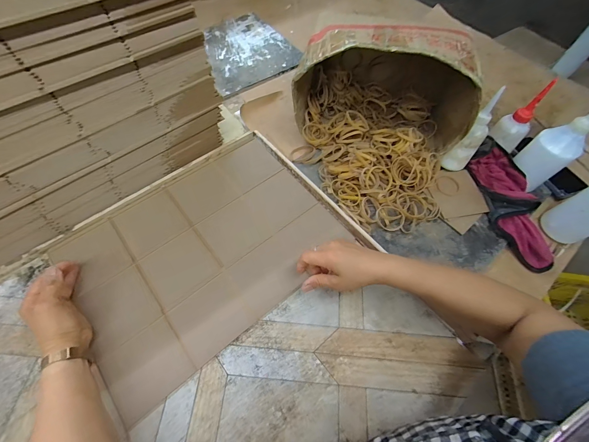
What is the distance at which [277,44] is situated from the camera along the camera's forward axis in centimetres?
79.2

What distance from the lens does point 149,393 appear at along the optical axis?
0.371 meters

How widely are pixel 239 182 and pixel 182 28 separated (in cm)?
26.0

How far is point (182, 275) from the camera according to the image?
0.458m

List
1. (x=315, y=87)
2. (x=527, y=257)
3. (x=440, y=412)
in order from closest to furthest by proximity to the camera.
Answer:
(x=440, y=412), (x=527, y=257), (x=315, y=87)

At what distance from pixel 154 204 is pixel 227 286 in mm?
222

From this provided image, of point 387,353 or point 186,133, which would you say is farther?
point 186,133

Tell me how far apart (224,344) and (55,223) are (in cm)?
35.6

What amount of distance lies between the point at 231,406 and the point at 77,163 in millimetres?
427

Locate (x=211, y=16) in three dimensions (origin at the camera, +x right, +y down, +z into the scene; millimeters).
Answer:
(-261, -646, 853)

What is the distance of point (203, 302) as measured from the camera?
0.435 meters

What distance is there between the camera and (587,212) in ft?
1.485

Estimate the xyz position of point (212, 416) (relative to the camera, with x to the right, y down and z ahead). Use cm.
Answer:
(-11.0, 26.3, 36.5)

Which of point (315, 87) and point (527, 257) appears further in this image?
point (315, 87)

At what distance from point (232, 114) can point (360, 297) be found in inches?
20.19

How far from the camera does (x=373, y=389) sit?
0.384 m

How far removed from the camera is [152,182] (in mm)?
532

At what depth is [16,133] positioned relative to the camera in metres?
0.347

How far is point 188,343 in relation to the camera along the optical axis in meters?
0.405

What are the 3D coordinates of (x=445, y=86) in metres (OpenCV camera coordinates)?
(0.312, -0.277, 0.558)

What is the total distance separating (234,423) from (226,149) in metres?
0.486

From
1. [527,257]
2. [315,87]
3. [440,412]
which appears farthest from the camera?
[315,87]

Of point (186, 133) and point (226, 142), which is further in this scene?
point (226, 142)
